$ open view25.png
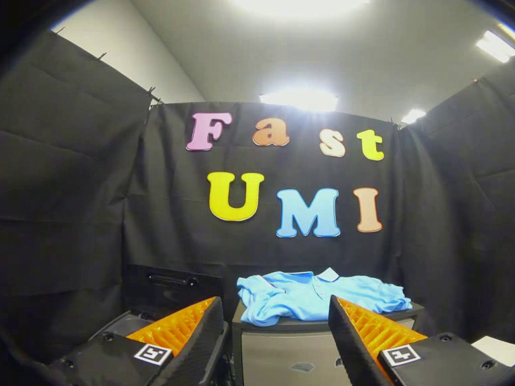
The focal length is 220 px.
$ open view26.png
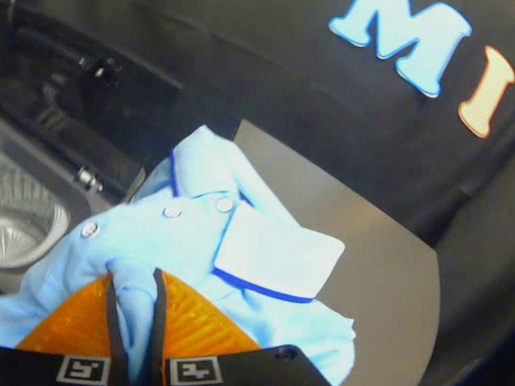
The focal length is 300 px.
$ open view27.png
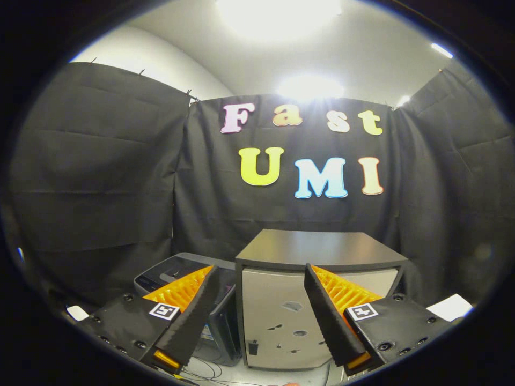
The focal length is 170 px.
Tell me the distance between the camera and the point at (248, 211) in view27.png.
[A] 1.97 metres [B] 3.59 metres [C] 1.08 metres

[C] 1.08 metres

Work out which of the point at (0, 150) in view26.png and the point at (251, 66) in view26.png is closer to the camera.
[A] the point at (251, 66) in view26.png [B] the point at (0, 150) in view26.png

[B] the point at (0, 150) in view26.png

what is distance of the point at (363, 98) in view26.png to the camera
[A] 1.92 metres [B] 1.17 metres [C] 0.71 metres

[C] 0.71 metres

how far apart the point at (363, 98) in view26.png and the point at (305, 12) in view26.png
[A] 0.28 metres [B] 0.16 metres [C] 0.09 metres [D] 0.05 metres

[A] 0.28 metres

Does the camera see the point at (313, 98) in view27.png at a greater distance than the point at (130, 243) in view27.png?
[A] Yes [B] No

[A] Yes

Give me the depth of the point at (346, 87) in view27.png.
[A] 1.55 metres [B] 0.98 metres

[A] 1.55 metres

